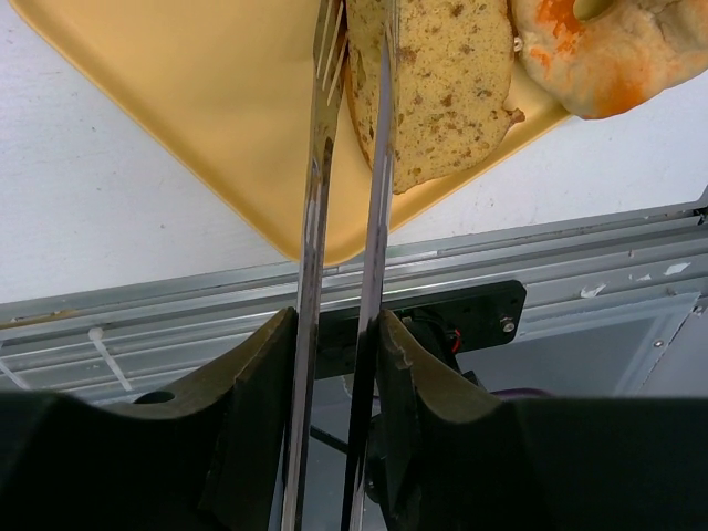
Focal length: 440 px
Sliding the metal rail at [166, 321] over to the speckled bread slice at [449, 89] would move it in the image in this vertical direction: up.
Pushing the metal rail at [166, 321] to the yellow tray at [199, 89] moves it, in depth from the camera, closer
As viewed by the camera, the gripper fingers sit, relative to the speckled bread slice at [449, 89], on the left.
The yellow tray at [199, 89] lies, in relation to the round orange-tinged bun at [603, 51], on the left side of it in the image.
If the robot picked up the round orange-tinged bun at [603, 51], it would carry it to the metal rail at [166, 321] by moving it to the left in the frame.
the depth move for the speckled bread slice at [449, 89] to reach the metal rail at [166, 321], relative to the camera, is farther
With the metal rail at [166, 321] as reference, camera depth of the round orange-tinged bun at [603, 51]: closer.
